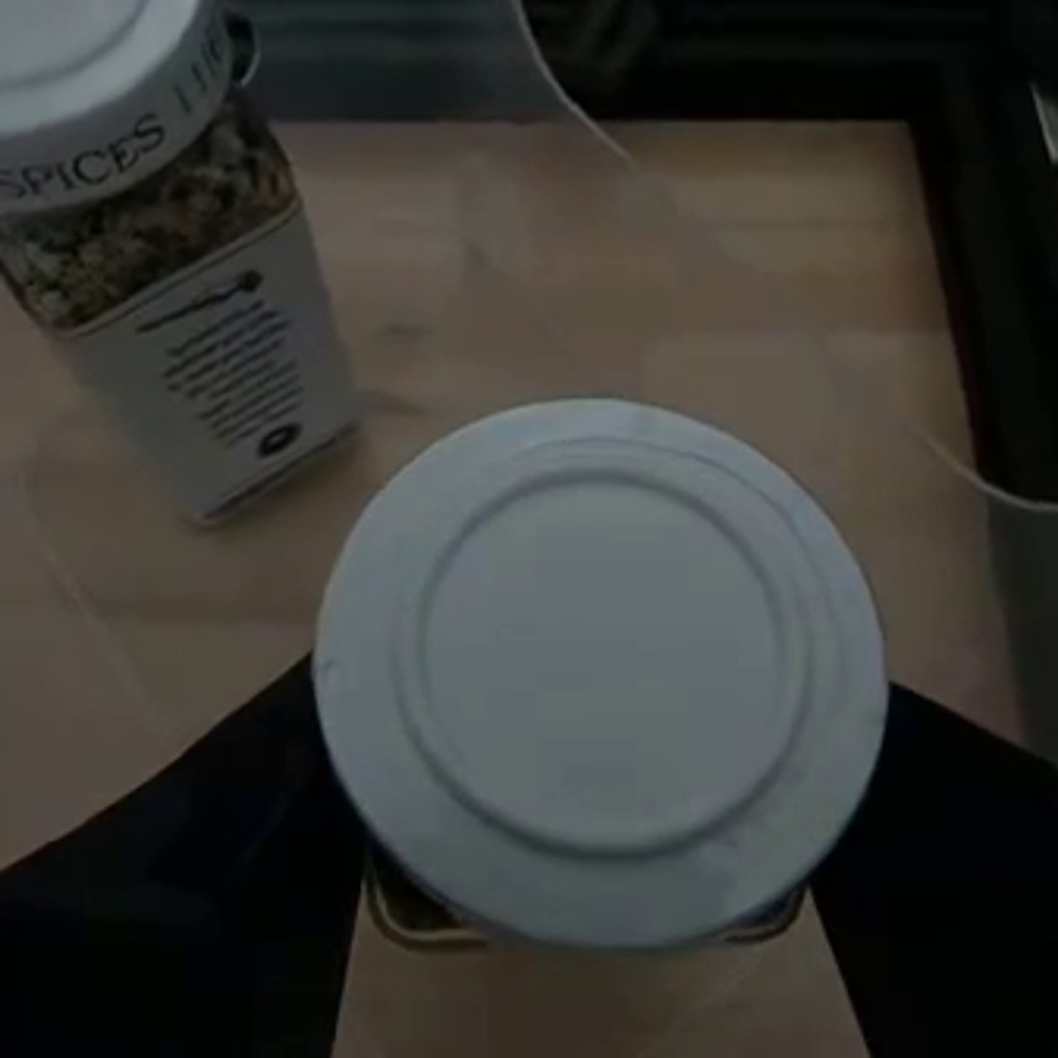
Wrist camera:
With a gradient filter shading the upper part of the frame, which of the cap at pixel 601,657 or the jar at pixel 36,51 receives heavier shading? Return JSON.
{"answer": "the jar"}

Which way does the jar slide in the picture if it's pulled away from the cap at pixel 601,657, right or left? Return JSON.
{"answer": "left"}

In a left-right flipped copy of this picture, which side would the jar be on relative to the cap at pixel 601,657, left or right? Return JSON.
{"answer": "right"}

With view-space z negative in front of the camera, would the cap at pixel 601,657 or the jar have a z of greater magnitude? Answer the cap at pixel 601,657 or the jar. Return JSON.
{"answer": "the jar"}

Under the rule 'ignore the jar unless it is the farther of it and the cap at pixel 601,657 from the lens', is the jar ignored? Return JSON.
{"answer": "no"}

